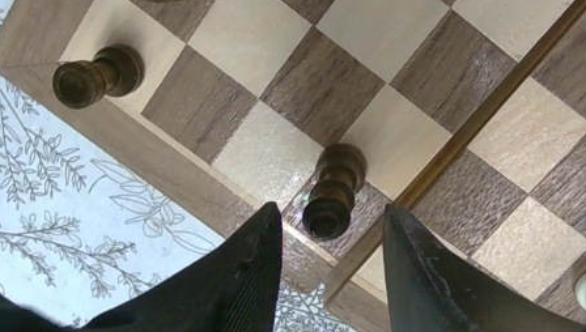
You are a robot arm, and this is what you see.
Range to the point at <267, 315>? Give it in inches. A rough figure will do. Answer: 4 inches from the camera.
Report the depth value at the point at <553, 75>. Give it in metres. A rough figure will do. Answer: 0.17 metres from the camera.
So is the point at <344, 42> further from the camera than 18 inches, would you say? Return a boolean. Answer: False
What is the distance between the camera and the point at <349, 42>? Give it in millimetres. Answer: 179 millimetres or so.
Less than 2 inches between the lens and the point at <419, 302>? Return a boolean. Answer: False
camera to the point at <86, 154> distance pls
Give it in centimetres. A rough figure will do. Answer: It's 24 centimetres away.
